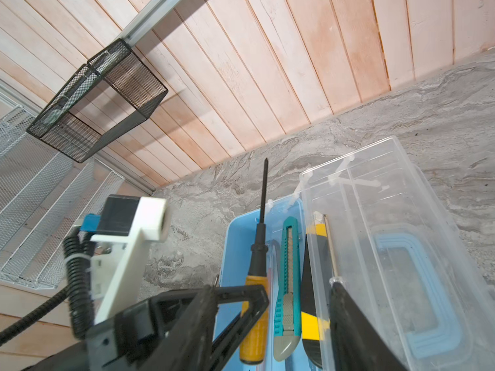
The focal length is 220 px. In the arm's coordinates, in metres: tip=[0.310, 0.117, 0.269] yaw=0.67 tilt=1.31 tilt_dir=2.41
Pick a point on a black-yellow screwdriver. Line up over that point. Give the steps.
Black-yellow screwdriver: pixel (254, 344)
Where the gripper would land: (389, 365)
Gap right in the picture ≈ -0.059 m
Gap up in the picture ≈ 0.000 m
Picture right, in the arm's axes = (cos(yaw), sin(yaw)) = (cos(0.67), sin(0.67)) = (0.784, 0.621)
Picture up, in the arm's axes = (-sin(yaw), cos(yaw)) = (-0.621, 0.784)
Move = gap right × picture right + gap up × picture up = -0.059 × (0.784, 0.621) + 0.000 × (-0.621, 0.784) = (-0.046, -0.037) m
Goal = tip + move = (0.310, 0.117) + (-0.046, -0.037) = (0.264, 0.080) m
Length of the move = √((-0.046)² + (-0.037)²) = 0.059 m
Lined up to begin with (within 0.02 m)? 0.059 ≥ 0.02, so no
